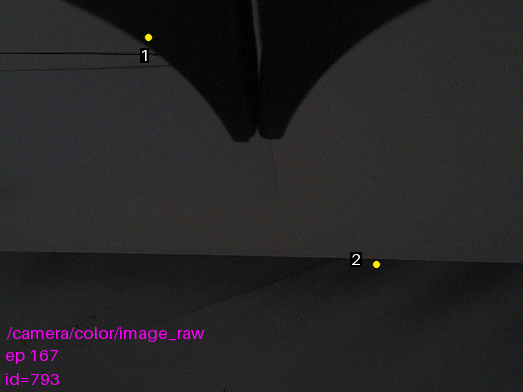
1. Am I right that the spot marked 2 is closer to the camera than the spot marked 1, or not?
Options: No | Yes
No
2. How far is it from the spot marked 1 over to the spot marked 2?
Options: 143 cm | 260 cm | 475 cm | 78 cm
78 cm
